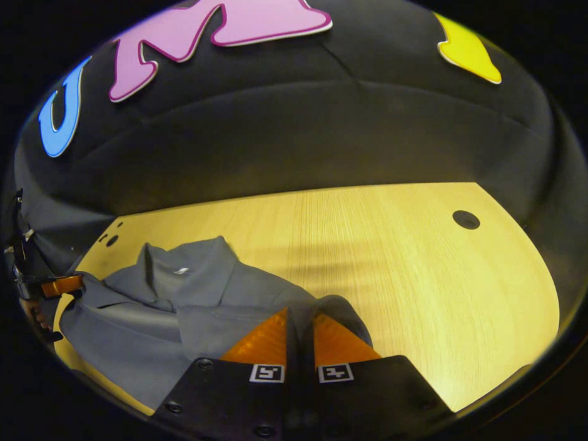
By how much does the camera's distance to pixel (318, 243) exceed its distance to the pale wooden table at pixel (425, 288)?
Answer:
96 mm
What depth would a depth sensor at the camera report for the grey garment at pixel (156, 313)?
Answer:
188 mm
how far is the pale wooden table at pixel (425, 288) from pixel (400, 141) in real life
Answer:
251 mm
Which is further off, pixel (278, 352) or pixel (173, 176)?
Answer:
pixel (173, 176)
